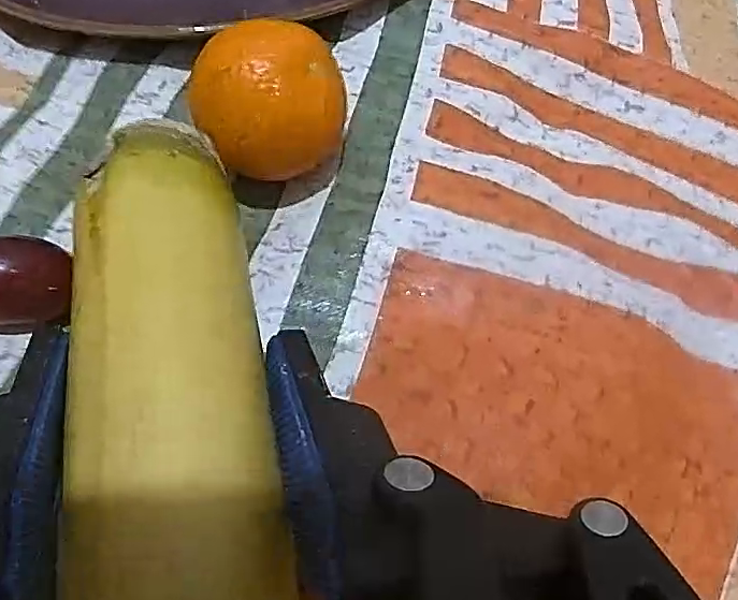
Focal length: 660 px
dist the spot at pixel (57,244) to the cloth at (558,368) ... 0.117 metres.
distance the spot at pixel (644,346) to the spot at pixel (250,44) ... 0.116 metres.
the cloth at (558,368) distance from lens ... 0.145 metres.
the spot at pixel (644,346) depth value ... 0.153 metres.
nearer of the spot at pixel (57,244) and the spot at pixel (364,503) ... The spot at pixel (364,503).
Distance (the spot at pixel (438,10), the spot at pixel (216,589)) ... 0.171 metres.
the spot at pixel (438,10) camera distance ... 0.190 metres.
